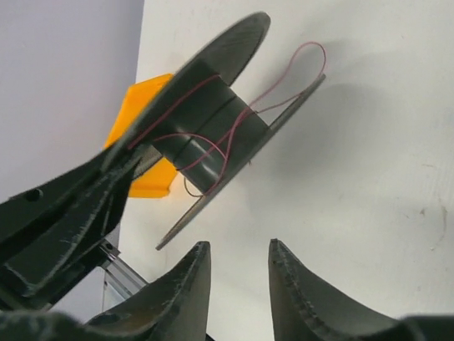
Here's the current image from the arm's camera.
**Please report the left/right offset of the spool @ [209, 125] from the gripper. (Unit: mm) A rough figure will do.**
Probably 23 mm to the left.

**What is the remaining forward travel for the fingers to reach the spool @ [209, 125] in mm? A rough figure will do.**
128 mm more.

